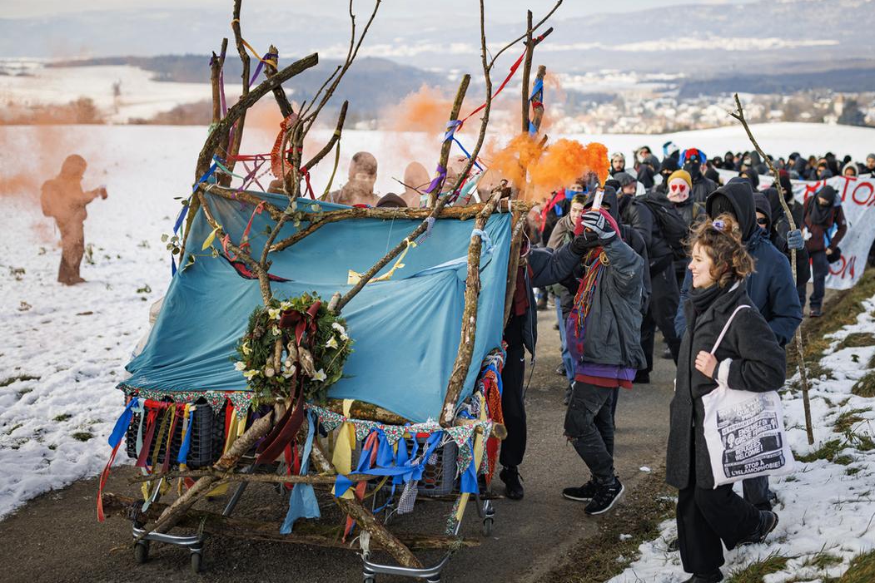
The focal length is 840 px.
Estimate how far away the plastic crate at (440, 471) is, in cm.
455.5
